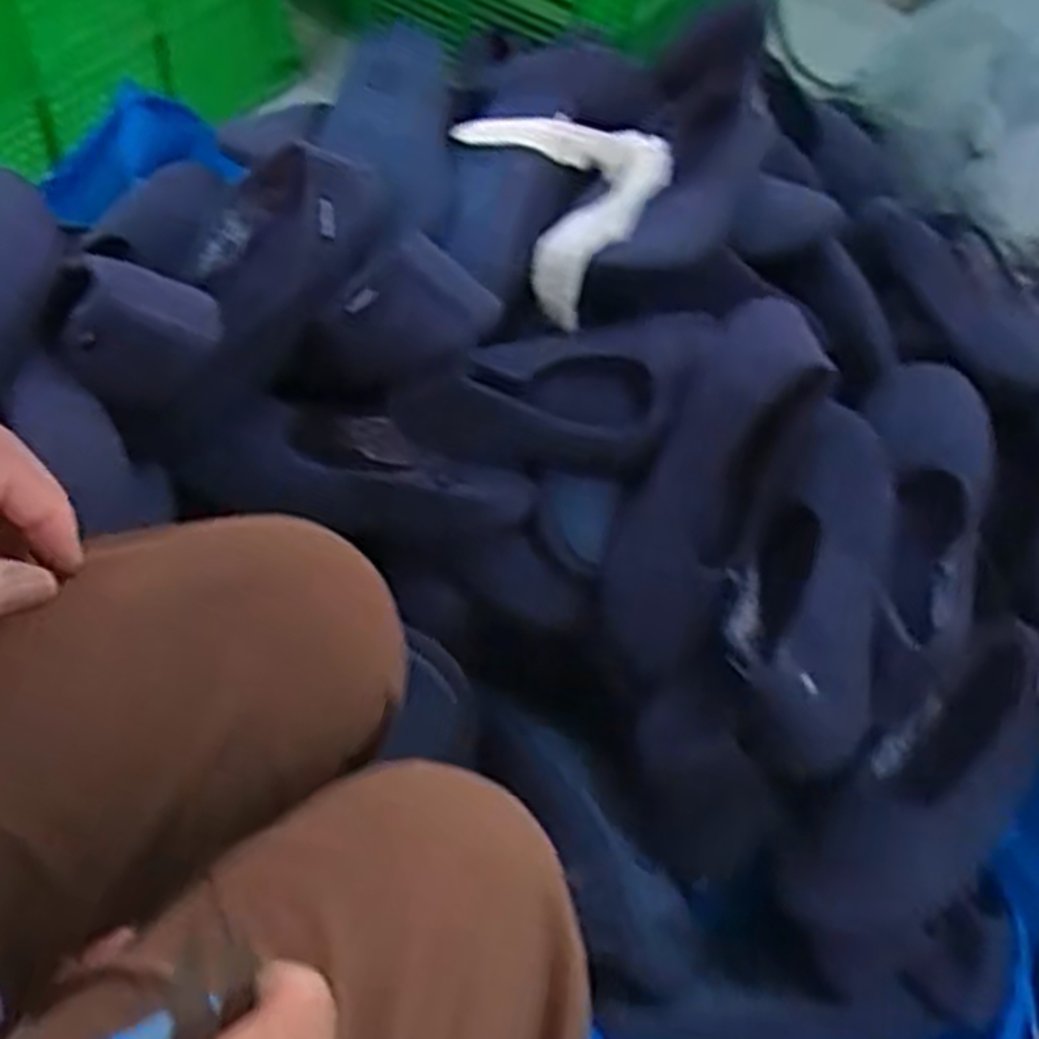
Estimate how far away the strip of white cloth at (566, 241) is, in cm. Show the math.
Edge pixels: (453, 141), (667, 142)
Physical span ≈ 15.3 cm
Span in pixels = √((667 − 453)² + (142 − 141)²) = 214 px
Focal length ≈ 1070 px
Distance = focal length × physical span ÷ span in pixels = 1070 × 15.3 ÷ 214 = 76.5 cm
